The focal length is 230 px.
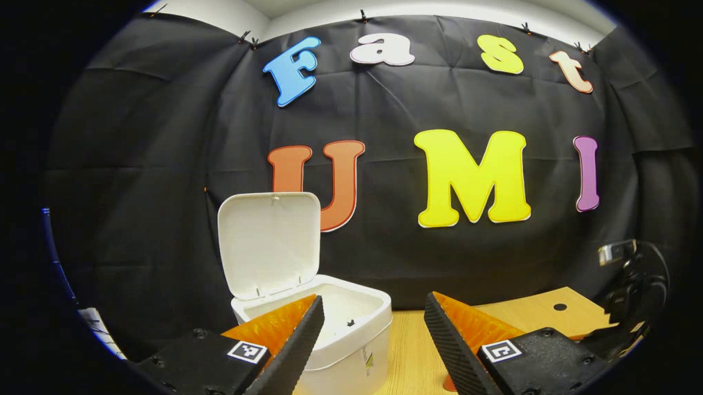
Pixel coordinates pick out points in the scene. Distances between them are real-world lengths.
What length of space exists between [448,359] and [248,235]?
29.0cm

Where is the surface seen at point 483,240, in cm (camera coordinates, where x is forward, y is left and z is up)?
(51.9, -35.9, -13.3)

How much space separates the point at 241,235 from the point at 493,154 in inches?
24.58

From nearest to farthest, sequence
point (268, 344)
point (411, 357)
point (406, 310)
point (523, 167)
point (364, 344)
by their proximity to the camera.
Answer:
point (268, 344)
point (364, 344)
point (411, 357)
point (523, 167)
point (406, 310)

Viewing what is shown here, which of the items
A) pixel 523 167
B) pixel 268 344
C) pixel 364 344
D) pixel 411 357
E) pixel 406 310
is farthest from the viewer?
pixel 406 310

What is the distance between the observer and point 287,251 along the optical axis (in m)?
0.351

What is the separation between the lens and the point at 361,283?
0.610 m

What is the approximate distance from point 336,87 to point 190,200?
63.4 centimetres

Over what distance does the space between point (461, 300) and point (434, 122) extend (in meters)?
0.616

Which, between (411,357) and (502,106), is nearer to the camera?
(411,357)

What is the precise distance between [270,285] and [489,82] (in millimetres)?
837

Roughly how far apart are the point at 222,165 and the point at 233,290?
0.552 m

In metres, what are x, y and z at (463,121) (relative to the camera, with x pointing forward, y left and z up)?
(0.540, -0.311, 0.253)

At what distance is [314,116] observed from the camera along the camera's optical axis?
0.658m

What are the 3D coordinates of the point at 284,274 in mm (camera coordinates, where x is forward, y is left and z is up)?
(349, 120, -147)

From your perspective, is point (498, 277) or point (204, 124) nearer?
point (498, 277)

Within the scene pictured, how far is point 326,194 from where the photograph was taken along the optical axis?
63.3 cm

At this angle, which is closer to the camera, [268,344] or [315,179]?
[268,344]

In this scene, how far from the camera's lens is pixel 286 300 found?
33.5 cm

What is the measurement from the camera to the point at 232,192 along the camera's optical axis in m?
0.659

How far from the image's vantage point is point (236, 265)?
0.273 meters

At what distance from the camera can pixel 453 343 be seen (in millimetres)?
73

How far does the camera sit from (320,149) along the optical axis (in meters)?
0.646
